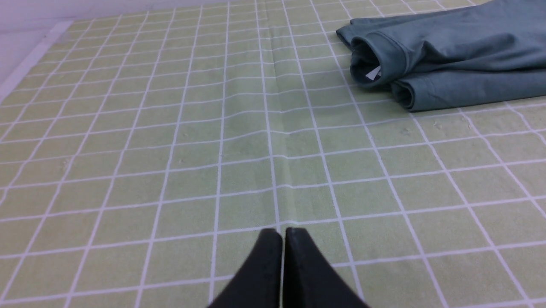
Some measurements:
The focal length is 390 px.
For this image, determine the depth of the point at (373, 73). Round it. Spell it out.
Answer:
Fifteen inches
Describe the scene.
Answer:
A pale greenish surface marked with a grid of light lines fills most of the view. A folded dark blue-grey cloth lies at the top right, partly out of frame. The dark tip of a gripper shows at the bottom centre.
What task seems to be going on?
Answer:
Possibly handling or folding a cloth.
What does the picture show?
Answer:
A dark gripper is over a pale, tile-like gridded surface with a folded blue-grey cloth on it.
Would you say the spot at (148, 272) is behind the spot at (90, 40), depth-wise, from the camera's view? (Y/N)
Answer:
N
